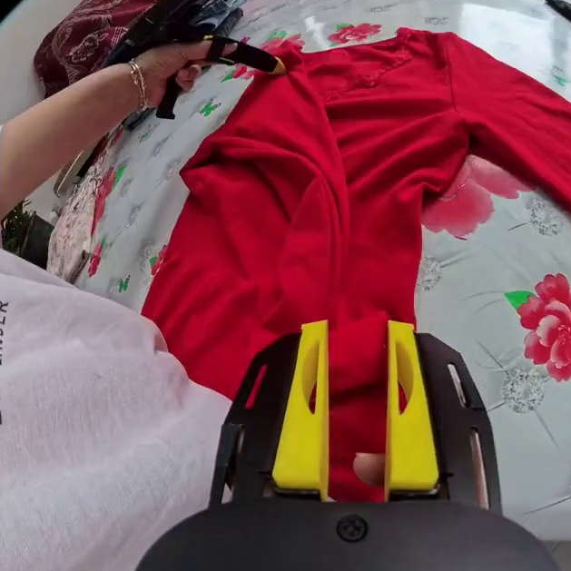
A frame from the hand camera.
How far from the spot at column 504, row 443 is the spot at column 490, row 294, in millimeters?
109 mm
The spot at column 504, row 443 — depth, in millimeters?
106 mm
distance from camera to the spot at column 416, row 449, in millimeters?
52 mm
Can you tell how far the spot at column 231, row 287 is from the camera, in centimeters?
24.4 cm
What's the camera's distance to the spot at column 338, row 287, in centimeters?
18.2 cm
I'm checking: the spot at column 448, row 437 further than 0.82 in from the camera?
Yes
